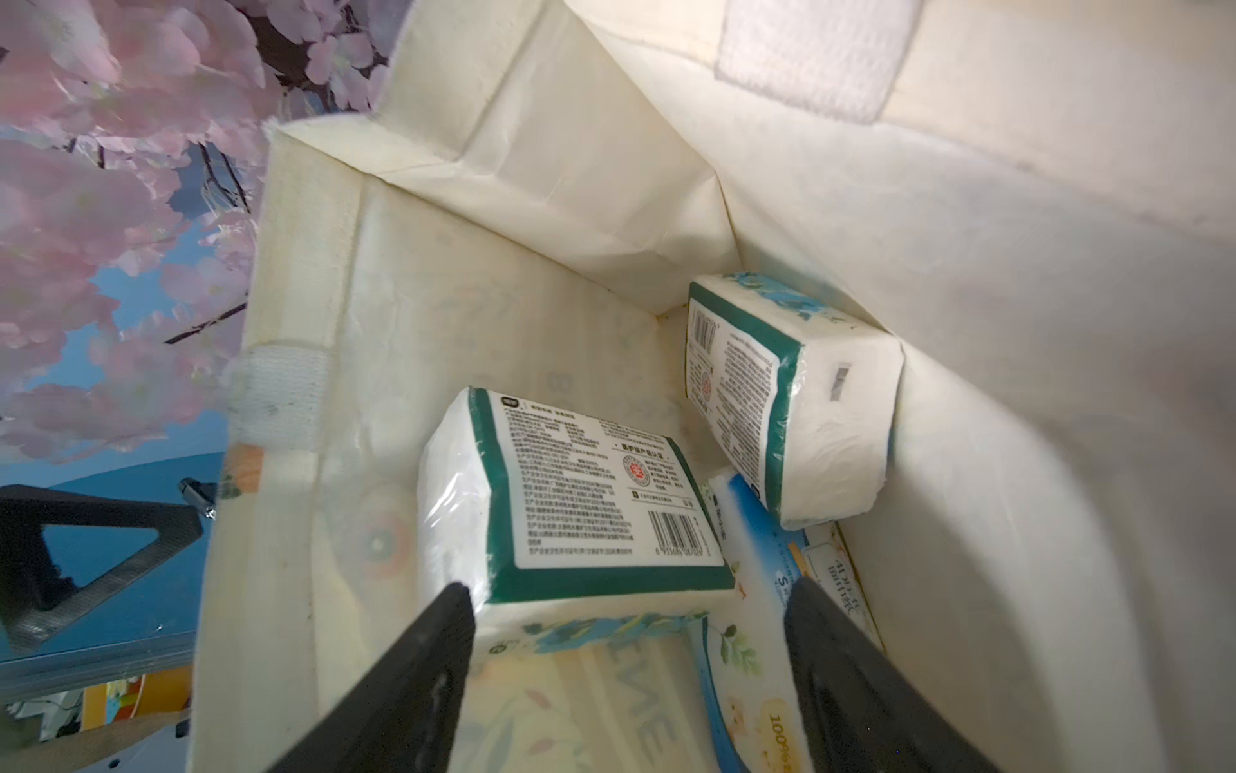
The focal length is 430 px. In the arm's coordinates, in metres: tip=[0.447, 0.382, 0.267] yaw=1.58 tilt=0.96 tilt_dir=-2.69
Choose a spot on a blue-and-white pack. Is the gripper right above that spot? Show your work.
Blue-and-white pack: at (756, 601)
Going straight down, the gripper lands at: (772, 584)
Offset right in the image ~ -0.009 m
Offset up in the image ~ -0.008 m
Image right, in the arm's axes = (cos(yaw), sin(yaw)) = (cos(1.58), sin(1.58)) = (-0.009, 1.000)
Image up, in the arm's axes = (-sin(yaw), cos(yaw)) = (-1.000, -0.009)
Move = offset right * image right + offset up * image up = -0.009 * (-0.009, 1.000) + (-0.008) * (-1.000, -0.009) = (0.008, -0.009) m
Goal = tip + move = (0.447, 0.382) + (0.008, -0.009) = (0.455, 0.373) m
Length of the move = sqrt(0.008**2 + (-0.009)**2) = 0.012 m
Lined up (within 0.02 m)? 0.012 < 0.02, so yes
